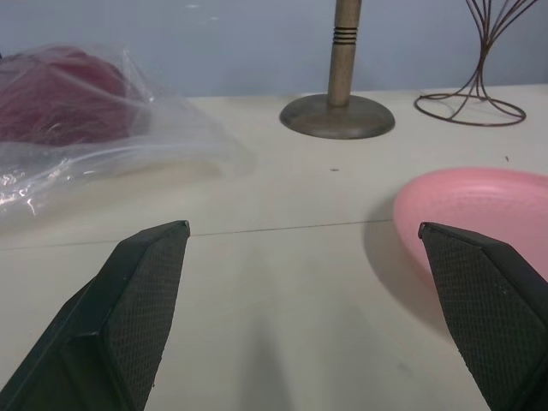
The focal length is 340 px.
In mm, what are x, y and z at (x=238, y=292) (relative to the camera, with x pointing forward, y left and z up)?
(219, 23, -56)

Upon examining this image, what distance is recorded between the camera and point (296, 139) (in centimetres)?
43.6

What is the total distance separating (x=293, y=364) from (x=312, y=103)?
41.2 centimetres

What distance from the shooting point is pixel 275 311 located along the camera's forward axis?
20.5cm

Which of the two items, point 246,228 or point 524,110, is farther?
point 524,110

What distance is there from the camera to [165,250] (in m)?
0.085

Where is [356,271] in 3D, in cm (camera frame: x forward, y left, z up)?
(23.2, -5.6, -4.4)

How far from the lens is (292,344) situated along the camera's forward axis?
7.33 inches

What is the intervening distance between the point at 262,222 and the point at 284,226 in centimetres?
2.0

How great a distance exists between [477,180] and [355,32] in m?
0.248

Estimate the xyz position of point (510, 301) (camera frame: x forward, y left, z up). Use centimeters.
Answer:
(6.5, -4.6, -1.8)

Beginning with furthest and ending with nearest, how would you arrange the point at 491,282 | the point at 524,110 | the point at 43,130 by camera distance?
1. the point at 524,110
2. the point at 43,130
3. the point at 491,282

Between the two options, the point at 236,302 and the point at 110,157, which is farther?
the point at 110,157

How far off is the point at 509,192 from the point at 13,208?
0.415m

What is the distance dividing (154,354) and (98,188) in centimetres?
28.3

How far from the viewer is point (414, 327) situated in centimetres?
19.1

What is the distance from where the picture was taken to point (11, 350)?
0.186 meters

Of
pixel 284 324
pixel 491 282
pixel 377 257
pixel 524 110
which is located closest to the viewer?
pixel 491 282

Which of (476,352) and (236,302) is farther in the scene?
(236,302)

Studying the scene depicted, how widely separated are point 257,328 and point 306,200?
0.466ft

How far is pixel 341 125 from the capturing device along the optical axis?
44.0 centimetres

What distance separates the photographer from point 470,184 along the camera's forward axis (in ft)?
0.973

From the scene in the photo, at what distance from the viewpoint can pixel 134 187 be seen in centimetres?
32.5
